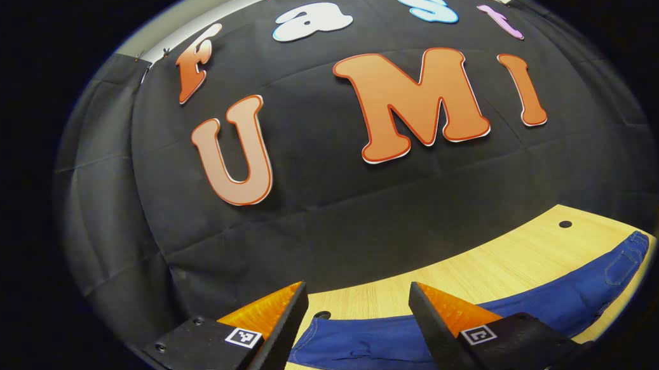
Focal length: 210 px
The actual distance between the cuffs seen at (x=312, y=341) and point (x=406, y=308) is close to 25.8cm.
Comparing the cuffs seen at (x=312, y=341) and point (x=491, y=291), the more distant object is the cuffs seen at (x=312, y=341).
Checking point (x=269, y=269) against point (x=511, y=276), the farther from the camera turns out to be point (x=269, y=269).
The distance from the camera to point (x=406, y=308) comes out to 39.5cm.
